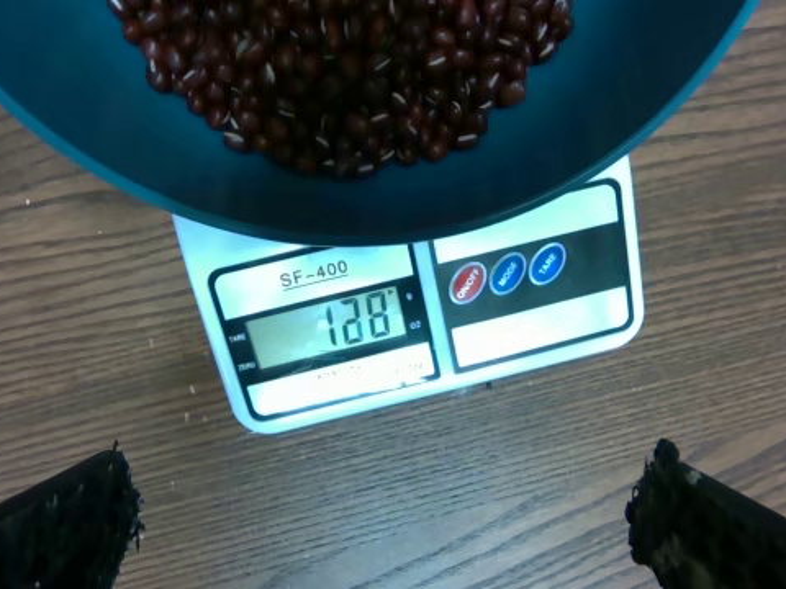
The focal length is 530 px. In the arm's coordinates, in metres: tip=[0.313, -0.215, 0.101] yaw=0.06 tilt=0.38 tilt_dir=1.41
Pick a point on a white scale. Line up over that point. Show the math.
White scale: pixel (352, 329)
Going straight down, the gripper lands at: (371, 369)
Offset right in the image ~ -0.007 m
Offset up in the image ~ 0.014 m
Image right, in the arm's axes = (cos(yaw), sin(yaw)) = (cos(0.06), sin(0.06)) = (0.998, 0.060)
Image up, in the arm's axes = (-sin(yaw), cos(yaw)) = (-0.060, 0.998)
Move = offset right * image right + offset up * image up = -0.007 * (0.998, 0.060) + 0.014 * (-0.060, 0.998) = (-0.008, 0.014) m
Target = tip + move = (0.313, -0.215) + (-0.008, 0.014) = (0.305, -0.201) m
Length of the move = sqrt((-0.008)**2 + 0.014**2) = 0.016 m
Already lined up (within 0.02 m)? 0.016 < 0.02, so yes
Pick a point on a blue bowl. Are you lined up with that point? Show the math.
Blue bowl: pixel (43, 49)
Going straight down, the gripper lands at: (371, 369)
Offset right in the image ~ -0.071 m
Offset up in the image ~ 0.082 m
Image right, in the arm's axes = (cos(yaw), sin(yaw)) = (cos(0.06), sin(0.06)) = (0.998, 0.060)
Image up, in the arm's axes = (-sin(yaw), cos(yaw)) = (-0.060, 0.998)
Move = offset right * image right + offset up * image up = -0.071 * (0.998, 0.060) + 0.082 * (-0.060, 0.998) = (-0.076, 0.078) m
Target = tip + move = (0.313, -0.215) + (-0.076, 0.078) = (0.237, -0.137) m
Length of the move = sqrt((-0.076)**2 + 0.078**2) = 0.109 m
Lined up (within 0.02 m)? 0.109 >= 0.02, so no
